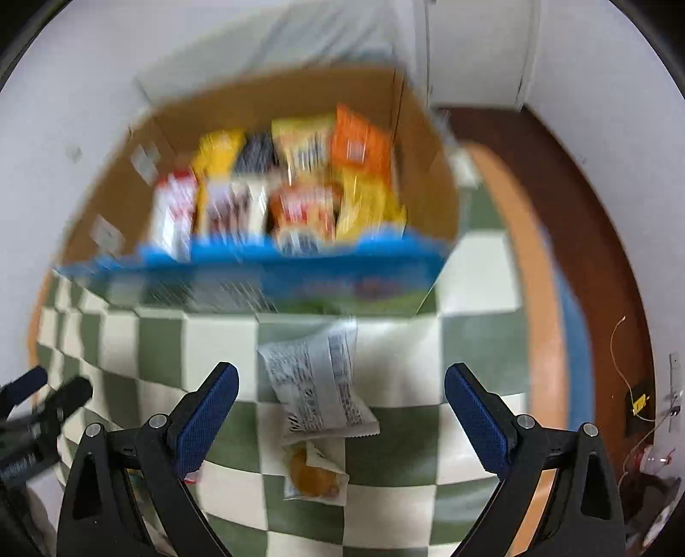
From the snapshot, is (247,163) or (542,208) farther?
(542,208)

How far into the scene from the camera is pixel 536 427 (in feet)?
0.19

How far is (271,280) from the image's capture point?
0.15 m

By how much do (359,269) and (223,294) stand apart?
0.10 m

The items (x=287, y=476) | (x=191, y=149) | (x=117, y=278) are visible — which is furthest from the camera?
(x=191, y=149)

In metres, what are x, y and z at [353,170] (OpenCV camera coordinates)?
(0.012, -0.106, 0.219)

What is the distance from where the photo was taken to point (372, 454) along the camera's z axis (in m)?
0.18

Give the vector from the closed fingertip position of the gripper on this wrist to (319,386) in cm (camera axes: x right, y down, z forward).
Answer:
(-1.7, 4.0, 6.7)

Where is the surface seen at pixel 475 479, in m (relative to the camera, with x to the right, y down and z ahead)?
(0.112, 0.158, 0.154)

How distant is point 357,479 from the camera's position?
0.17 meters

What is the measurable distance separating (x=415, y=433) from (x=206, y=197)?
0.27m

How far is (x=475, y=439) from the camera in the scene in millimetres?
73

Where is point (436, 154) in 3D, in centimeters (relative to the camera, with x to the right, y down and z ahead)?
(7.1, -9.9, 16.7)

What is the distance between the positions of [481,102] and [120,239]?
6.964 ft

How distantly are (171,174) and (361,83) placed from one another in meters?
0.27

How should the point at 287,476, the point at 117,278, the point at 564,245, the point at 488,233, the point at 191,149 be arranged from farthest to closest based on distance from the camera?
the point at 564,245 > the point at 191,149 > the point at 488,233 > the point at 287,476 > the point at 117,278

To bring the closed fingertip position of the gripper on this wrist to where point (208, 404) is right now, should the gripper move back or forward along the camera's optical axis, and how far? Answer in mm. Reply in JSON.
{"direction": "back", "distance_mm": 51}

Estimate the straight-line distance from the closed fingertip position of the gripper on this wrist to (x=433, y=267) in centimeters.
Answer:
6.7

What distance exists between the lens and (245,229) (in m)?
0.20

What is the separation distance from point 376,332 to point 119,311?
0.943ft

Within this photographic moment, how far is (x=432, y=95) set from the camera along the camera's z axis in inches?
52.44

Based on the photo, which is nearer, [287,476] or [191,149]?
[287,476]

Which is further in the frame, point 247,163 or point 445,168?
point 247,163

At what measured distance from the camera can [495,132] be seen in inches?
48.80

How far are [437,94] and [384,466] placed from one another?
76.46 inches

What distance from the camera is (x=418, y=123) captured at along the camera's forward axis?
0.635 feet

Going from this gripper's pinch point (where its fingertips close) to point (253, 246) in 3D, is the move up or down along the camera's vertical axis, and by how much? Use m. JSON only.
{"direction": "up", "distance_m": 0.057}
